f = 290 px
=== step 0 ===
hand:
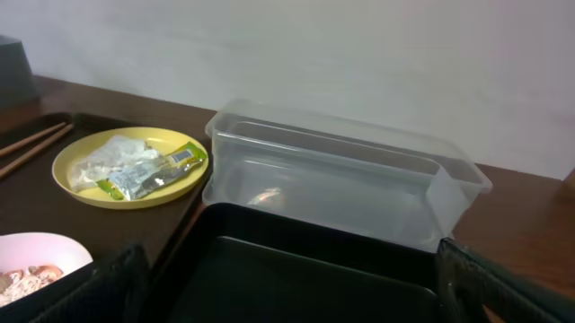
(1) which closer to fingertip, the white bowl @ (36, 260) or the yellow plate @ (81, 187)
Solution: The white bowl
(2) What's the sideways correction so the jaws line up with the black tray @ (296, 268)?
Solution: 1.2 centimeters to the right
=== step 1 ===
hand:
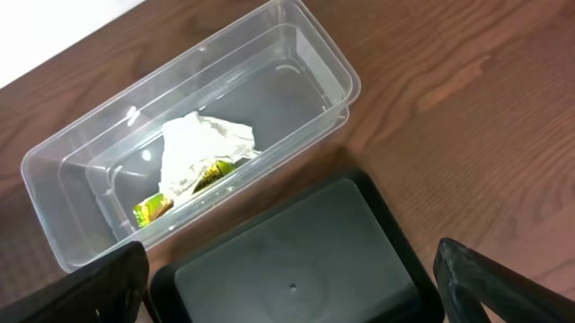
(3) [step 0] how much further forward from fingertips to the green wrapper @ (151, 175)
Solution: Approx. 24.0 centimeters
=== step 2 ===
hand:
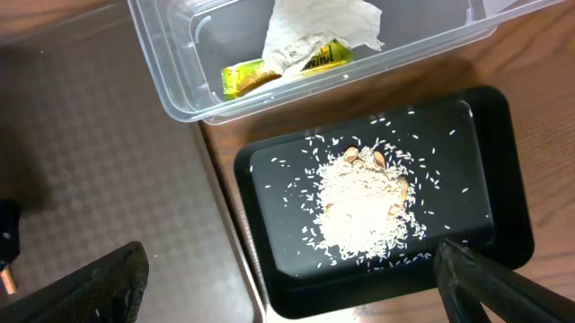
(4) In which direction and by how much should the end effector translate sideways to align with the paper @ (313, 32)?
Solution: 2.7 centimeters to the right
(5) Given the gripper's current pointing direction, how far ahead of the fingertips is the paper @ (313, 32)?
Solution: Approx. 23.9 centimeters
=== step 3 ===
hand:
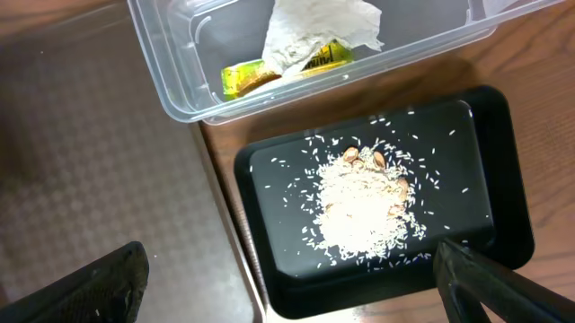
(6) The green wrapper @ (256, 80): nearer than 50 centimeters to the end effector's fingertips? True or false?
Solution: True
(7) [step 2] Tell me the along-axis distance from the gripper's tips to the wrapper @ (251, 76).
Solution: Approx. 22.9 centimeters
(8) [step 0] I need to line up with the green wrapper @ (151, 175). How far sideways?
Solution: 16.3 centimeters to the left
